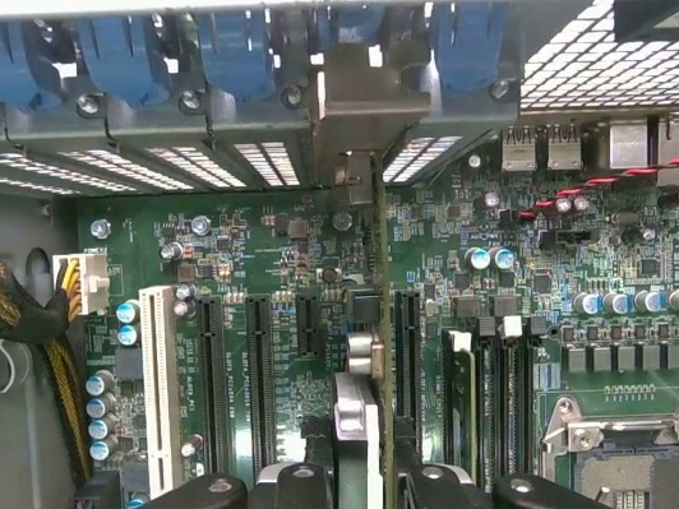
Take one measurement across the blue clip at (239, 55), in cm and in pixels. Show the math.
True size ≈ 1.1 cm
Edge pixels: (204, 60), (267, 52)
Apparent size = √((267 - 204)² + (60 - 52)²) = 64 px
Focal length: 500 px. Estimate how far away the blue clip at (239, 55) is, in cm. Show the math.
Depth = focal length × true size / apparent size = 500 × 1.1 / 64 = 8.6 cm
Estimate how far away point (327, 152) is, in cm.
12.9
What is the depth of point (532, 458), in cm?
21.3
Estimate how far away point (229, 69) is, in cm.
8.9
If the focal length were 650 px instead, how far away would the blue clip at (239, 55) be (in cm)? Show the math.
Depth = focal length × true size / apparent size = 650 × 1.1 / 64 = 11.2 cm
